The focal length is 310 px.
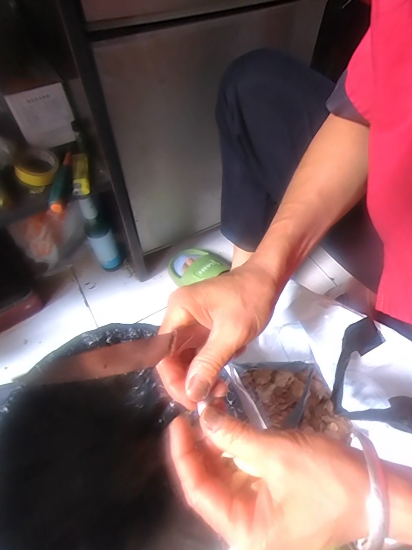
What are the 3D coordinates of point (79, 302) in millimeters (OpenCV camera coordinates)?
(-269, 59, 672)

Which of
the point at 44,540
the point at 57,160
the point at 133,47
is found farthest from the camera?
the point at 57,160

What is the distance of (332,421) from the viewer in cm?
52.1

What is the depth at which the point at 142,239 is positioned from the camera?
0.671 meters

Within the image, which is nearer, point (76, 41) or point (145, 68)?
point (76, 41)

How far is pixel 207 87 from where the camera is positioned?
501mm

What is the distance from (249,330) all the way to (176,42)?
391mm

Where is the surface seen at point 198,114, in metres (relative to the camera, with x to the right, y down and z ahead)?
(-0.012, -0.272, 0.531)

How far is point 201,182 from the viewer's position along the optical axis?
0.656 meters

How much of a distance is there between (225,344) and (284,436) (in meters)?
0.068

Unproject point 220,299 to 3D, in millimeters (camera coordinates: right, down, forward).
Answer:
(11, 18, 234)

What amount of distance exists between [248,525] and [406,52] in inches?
12.03

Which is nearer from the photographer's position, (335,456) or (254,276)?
(335,456)

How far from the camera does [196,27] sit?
40.2 cm

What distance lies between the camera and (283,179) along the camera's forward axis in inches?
16.31

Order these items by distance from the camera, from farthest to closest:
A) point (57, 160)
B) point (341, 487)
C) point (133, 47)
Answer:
point (57, 160) > point (133, 47) > point (341, 487)

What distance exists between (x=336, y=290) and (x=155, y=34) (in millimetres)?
514

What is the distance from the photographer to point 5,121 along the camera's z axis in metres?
0.436

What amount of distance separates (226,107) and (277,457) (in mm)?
381

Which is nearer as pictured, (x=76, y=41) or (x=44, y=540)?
(x=44, y=540)

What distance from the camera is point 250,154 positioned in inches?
15.98

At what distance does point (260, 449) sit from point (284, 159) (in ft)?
1.093

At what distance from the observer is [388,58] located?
0.210m
